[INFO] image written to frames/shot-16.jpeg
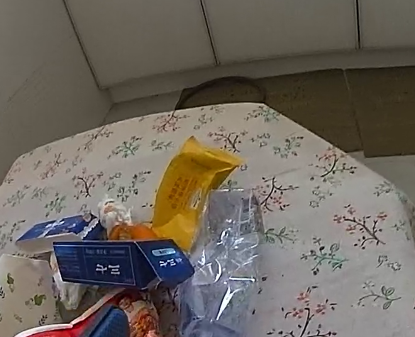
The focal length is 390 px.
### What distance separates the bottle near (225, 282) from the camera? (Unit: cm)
around 31.2 centimetres

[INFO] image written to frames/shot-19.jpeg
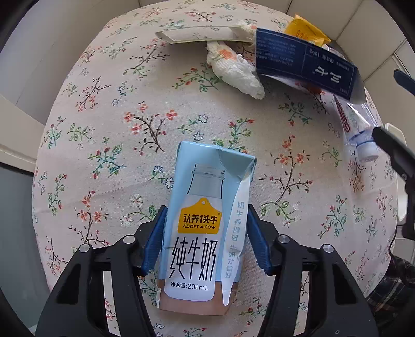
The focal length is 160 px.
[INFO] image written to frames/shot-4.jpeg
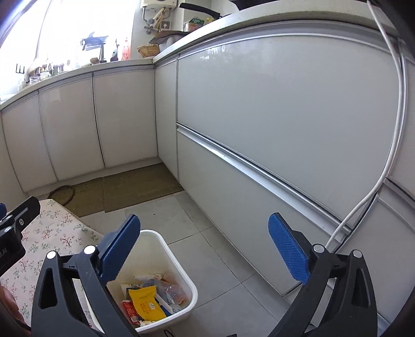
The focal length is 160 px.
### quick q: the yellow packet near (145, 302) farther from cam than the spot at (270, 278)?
nope

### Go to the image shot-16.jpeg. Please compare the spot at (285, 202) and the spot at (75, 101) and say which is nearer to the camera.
the spot at (285, 202)

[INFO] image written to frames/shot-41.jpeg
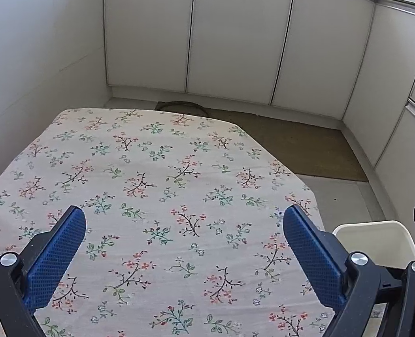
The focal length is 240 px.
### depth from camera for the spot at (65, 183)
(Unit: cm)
around 38.0 centimetres

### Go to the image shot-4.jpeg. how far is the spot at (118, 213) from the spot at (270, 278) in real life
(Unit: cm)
around 75.2 centimetres

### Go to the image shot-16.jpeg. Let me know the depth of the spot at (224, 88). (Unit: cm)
around 114.9 centimetres

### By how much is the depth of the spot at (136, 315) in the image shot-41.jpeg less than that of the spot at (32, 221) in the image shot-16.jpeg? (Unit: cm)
25.4 centimetres

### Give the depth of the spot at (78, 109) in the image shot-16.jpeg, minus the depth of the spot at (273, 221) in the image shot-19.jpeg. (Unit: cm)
98.1 centimetres

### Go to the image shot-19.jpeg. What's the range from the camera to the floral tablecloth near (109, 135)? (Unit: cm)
around 13.6 centimetres

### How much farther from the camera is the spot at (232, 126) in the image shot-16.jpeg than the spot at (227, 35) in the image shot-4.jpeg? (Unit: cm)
22.5 centimetres

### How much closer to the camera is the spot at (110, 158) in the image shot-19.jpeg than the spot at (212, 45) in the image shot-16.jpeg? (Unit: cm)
93.2 centimetres

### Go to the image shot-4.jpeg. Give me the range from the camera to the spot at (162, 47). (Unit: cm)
around 67.6 centimetres

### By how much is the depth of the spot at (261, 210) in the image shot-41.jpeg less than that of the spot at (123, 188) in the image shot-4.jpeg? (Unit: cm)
51.6 centimetres

